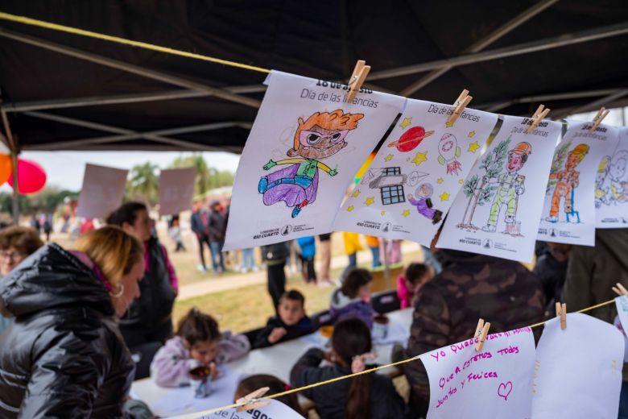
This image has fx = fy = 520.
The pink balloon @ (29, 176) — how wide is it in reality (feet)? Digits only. 0.9
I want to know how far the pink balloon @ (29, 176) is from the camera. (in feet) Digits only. 12.1
